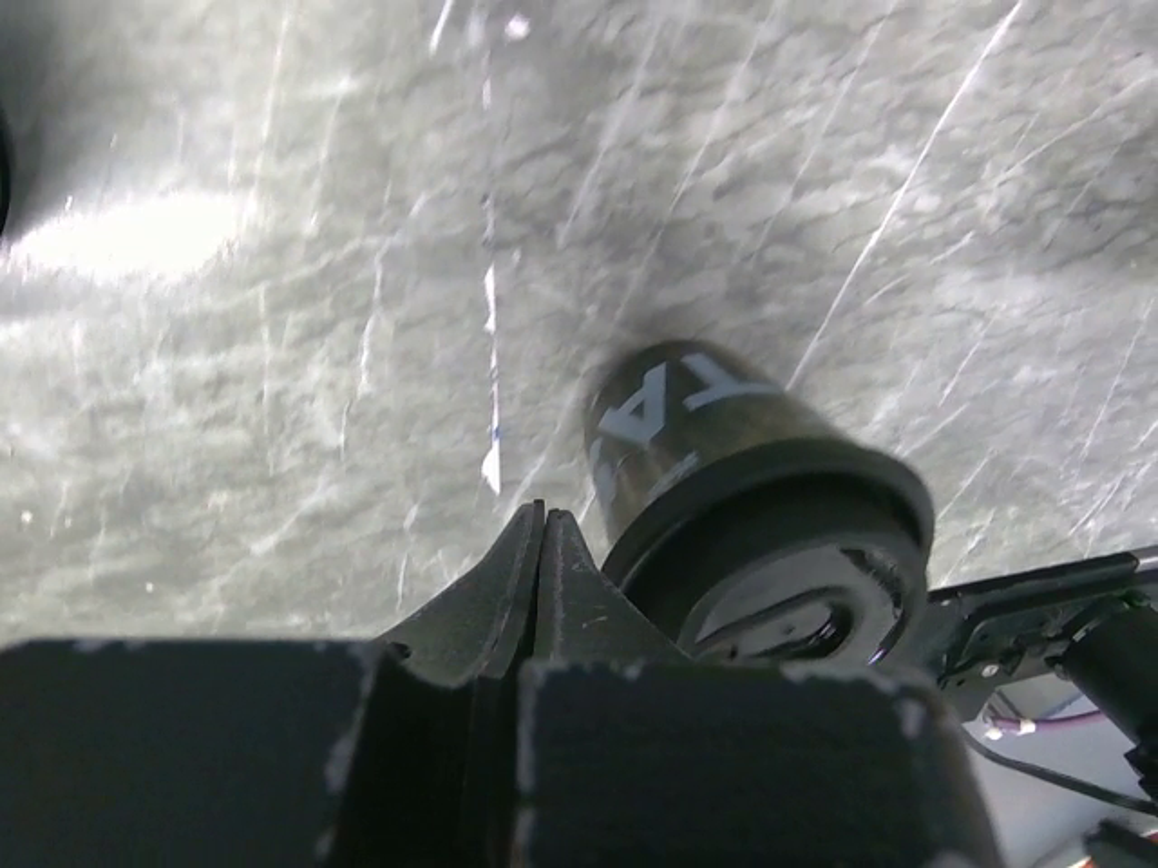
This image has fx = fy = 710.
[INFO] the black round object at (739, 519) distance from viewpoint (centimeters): 15.2
